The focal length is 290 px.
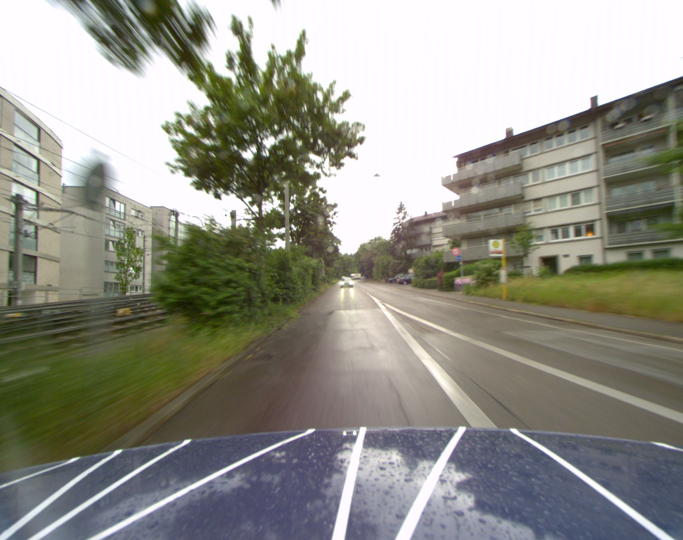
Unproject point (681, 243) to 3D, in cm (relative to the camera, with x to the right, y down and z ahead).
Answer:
(2460, -195, 1940)

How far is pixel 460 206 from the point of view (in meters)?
32.0

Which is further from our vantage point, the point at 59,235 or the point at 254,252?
the point at 59,235

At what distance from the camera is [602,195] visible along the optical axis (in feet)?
74.7

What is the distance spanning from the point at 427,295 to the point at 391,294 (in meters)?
2.20

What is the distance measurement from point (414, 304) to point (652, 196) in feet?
74.8

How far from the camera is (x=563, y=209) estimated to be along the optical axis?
80.8 ft

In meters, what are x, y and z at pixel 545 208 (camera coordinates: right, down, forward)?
(18.74, -5.55, 25.63)

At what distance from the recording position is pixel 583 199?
77.5 feet

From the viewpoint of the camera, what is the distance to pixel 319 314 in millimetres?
13131

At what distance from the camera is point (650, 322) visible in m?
6.65

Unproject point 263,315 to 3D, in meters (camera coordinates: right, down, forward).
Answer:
(-2.55, 1.54, 9.96)

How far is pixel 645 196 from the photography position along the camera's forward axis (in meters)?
20.6

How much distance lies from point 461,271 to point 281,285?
16.7 metres

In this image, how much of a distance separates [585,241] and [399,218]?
151 feet

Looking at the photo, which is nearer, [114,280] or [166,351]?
[166,351]

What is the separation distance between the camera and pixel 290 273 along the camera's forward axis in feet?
48.3

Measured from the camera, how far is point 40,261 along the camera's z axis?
91.1 ft

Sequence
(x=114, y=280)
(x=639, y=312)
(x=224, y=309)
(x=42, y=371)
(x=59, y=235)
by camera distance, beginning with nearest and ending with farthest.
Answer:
(x=42, y=371) < (x=224, y=309) < (x=639, y=312) < (x=59, y=235) < (x=114, y=280)

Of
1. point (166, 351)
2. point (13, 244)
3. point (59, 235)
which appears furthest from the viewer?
point (59, 235)

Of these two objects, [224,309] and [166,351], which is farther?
[224,309]

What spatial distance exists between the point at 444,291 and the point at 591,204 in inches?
616

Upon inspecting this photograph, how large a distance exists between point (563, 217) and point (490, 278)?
1322 centimetres
